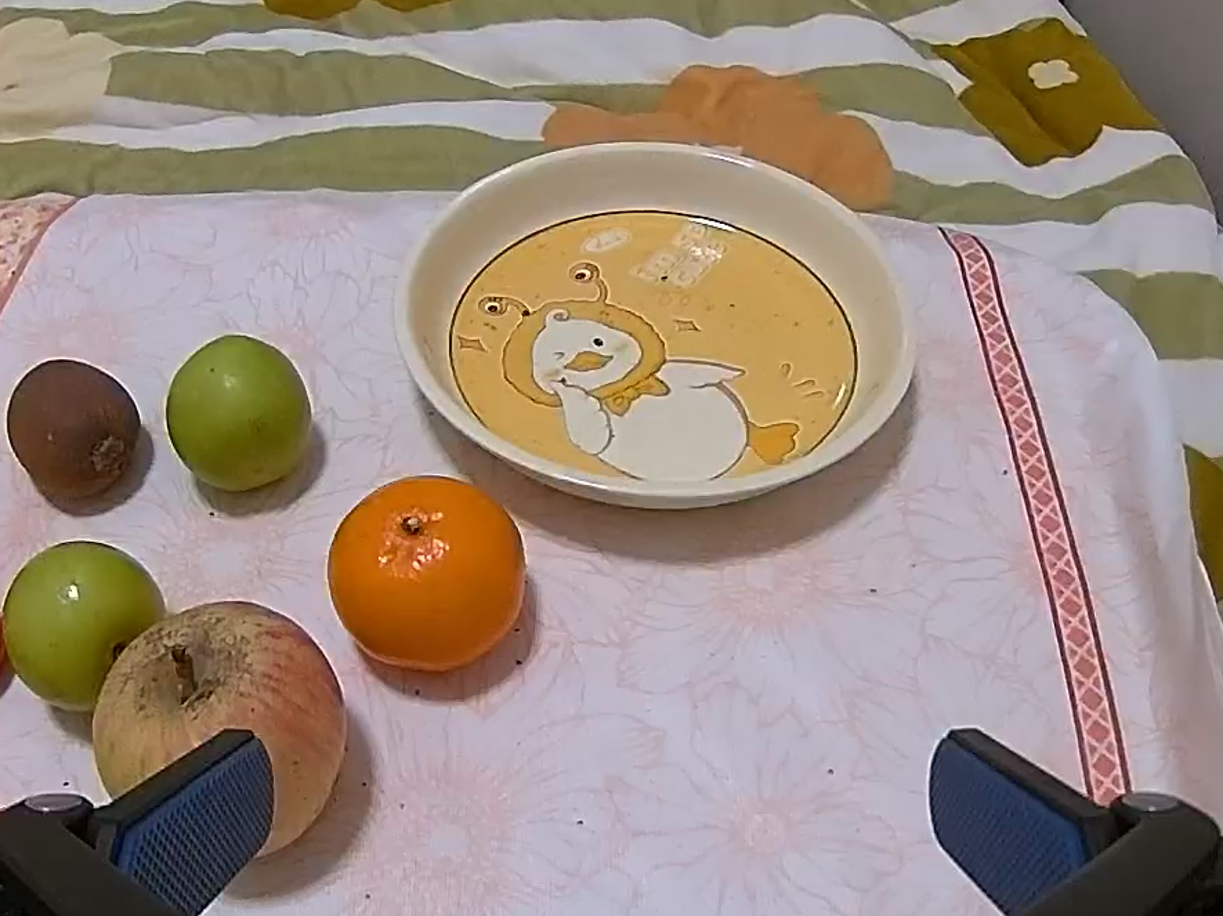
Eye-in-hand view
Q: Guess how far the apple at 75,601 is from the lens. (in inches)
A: 11.2
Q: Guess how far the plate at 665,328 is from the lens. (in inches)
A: 16.1
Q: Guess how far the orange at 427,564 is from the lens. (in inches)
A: 11.6
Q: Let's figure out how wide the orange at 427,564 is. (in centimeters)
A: 5.9
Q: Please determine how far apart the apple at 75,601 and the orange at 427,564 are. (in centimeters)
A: 11.0
